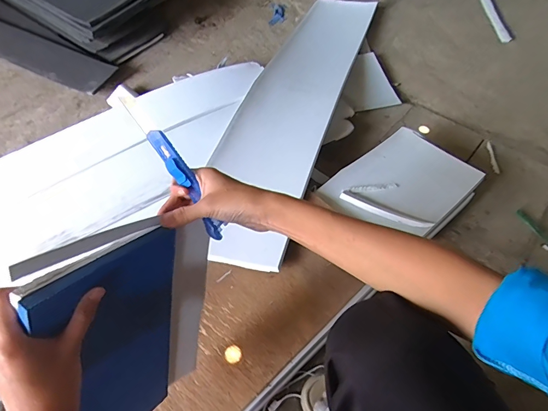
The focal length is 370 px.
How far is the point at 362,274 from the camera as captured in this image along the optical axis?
0.351 metres

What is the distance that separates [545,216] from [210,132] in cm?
79.1

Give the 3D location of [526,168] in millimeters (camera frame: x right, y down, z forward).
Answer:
(627, -92, 927)

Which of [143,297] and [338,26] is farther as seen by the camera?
[338,26]

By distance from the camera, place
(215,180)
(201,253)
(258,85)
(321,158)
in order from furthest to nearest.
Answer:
1. (258,85)
2. (321,158)
3. (201,253)
4. (215,180)

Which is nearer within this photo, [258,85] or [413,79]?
[258,85]

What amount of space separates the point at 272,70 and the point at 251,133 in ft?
0.876

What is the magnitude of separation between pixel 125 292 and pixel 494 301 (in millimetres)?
326

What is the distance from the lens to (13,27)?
125.4 cm

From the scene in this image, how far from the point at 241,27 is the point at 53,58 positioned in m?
0.610

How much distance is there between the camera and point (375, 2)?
1269mm

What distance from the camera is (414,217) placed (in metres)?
0.757

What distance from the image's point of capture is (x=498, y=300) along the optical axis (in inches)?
11.04

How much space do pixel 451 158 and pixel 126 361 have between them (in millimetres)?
737

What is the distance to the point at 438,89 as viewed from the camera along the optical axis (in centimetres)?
108.6

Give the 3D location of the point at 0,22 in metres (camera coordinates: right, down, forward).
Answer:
(-0.941, -0.631, 1.283)

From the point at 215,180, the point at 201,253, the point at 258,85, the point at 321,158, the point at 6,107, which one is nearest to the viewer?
the point at 215,180

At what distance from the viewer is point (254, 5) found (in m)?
1.373

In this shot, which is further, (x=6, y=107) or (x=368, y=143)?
(x=6, y=107)

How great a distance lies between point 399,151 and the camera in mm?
843

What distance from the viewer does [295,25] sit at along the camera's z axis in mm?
1259

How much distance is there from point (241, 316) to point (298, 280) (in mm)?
117

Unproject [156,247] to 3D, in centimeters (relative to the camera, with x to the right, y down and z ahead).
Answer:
(-11.9, 4.3, 38.0)
